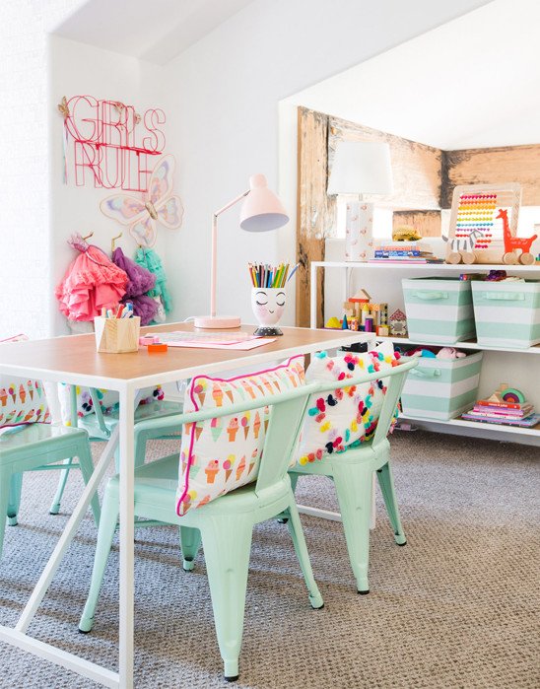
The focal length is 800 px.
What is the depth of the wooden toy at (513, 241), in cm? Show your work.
Edges: (505, 209), (512, 263)
Actual span ≈ 23.6 cm
Span in pixels = √((512 - 505)² + (263 - 209)²) = 54 px
Distance from the camera = focal length · actual span / span in pixels = 800 · 23.6 / 54 = 349.6 cm
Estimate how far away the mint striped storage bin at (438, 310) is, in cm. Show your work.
Edges: (404, 310), (473, 310)
Actual span ≈ 31.2 cm
Span in pixels = 473 - 404 = 69 px
Distance from the camera = focal length · actual span / span in pixels = 800 · 31.2 / 69 = 361.7 cm
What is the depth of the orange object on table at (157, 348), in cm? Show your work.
Edges: (146, 348), (168, 348)
Actual span ≈ 5.7 cm
Span in pixels = 168 - 146 = 22 px
Distance from the camera = focal length · actual span / span in pixels = 800 · 5.7 / 22 = 207.3 cm
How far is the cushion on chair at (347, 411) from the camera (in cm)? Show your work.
Edges: (319, 352), (319, 460)
Actual span ≈ 28.5 cm
Span in pixels = 460 - 352 = 108 px
Distance from the camera = focal length · actual span / span in pixels = 800 · 28.5 / 108 = 211.1 cm
